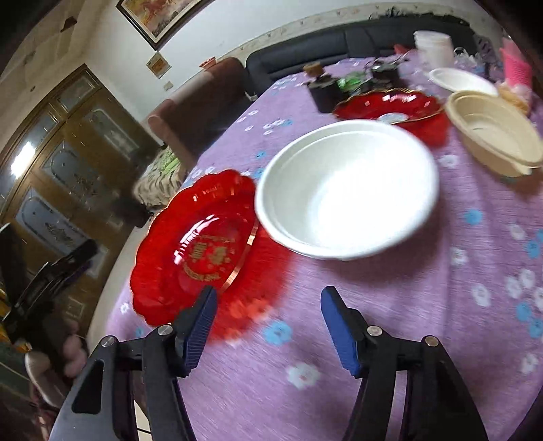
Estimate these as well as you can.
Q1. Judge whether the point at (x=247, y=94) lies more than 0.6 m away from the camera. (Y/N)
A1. Y

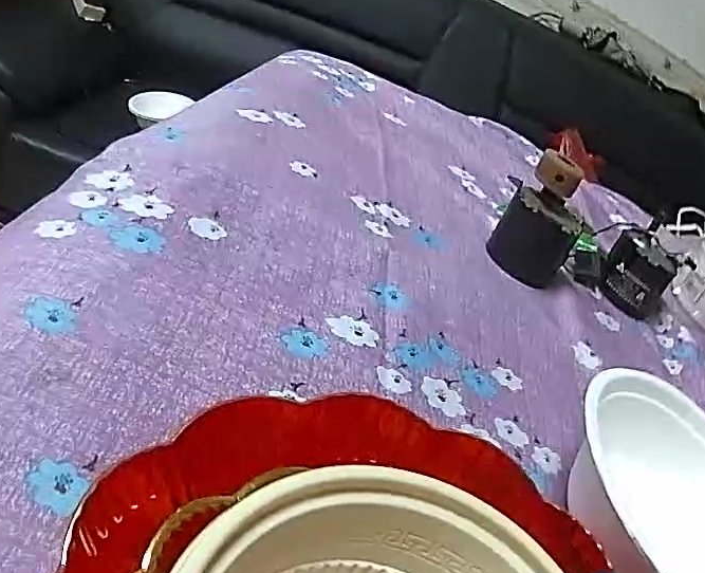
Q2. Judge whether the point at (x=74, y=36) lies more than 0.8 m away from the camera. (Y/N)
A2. Y

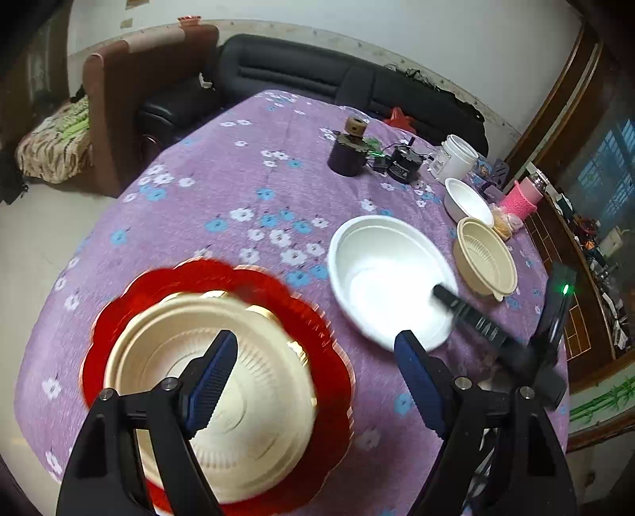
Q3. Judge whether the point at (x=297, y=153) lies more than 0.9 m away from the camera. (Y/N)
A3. N

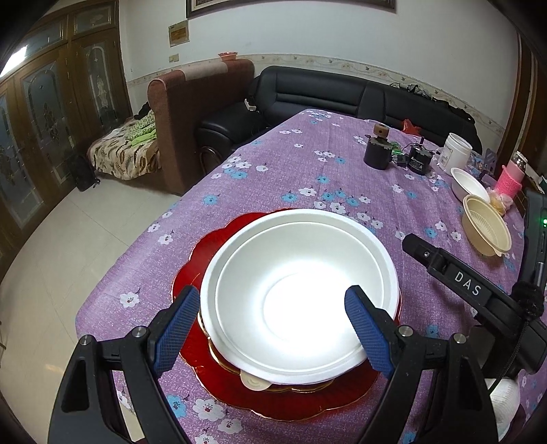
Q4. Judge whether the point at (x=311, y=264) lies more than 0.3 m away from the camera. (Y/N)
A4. N

